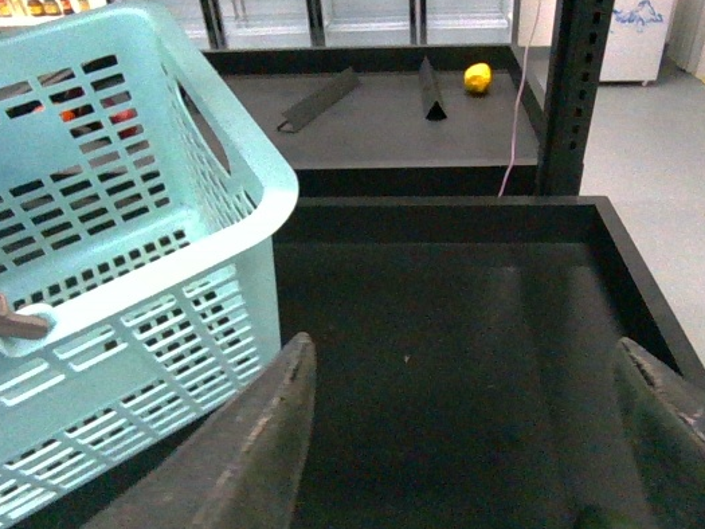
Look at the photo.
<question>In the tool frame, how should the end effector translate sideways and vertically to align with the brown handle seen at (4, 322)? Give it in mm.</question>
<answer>You'd move 162 mm left and 57 mm down.</answer>
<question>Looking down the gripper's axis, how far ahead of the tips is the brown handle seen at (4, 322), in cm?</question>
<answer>Approx. 7.8 cm.</answer>
